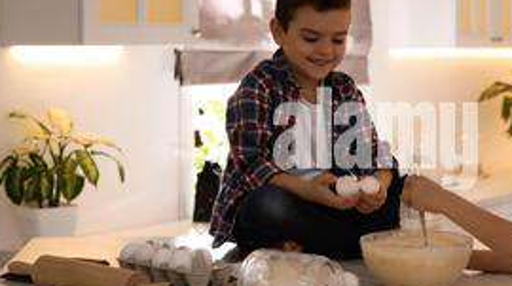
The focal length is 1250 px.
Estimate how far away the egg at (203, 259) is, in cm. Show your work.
Edges: (200, 247), (200, 273)
Real size ≈ 4.5 cm
Size in the image = 273 - 247 = 26 px
Distance from the camera = focal length * real size / size in the image = 1250 * 4.5 / 26 = 216.3 cm
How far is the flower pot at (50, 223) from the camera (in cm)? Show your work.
Edges: (18, 222), (78, 220)
Real size ≈ 17.4 cm
Size in the image = sqrt((78 - 18)^2 + (222 - 220)^2) = 60 px
Distance from the camera = focal length * real size / size in the image = 1250 * 17.4 / 60 = 362.5 cm
